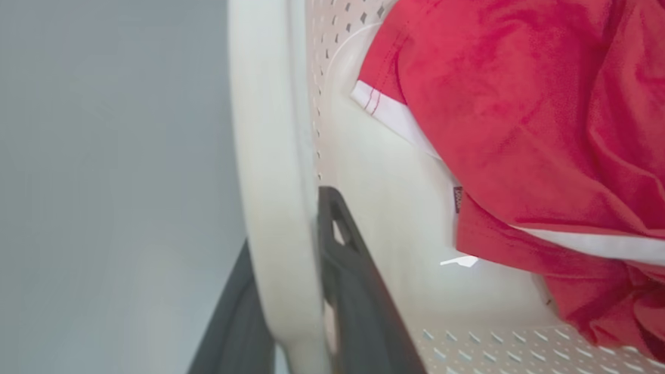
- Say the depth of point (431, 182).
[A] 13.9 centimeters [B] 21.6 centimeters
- B
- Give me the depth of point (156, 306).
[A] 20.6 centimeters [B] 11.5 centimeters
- A
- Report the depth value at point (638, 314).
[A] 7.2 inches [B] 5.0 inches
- A
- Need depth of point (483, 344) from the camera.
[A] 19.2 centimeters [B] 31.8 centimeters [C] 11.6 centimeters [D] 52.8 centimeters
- A
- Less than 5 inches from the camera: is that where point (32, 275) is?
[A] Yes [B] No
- B
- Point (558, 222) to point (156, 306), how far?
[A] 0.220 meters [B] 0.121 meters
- A
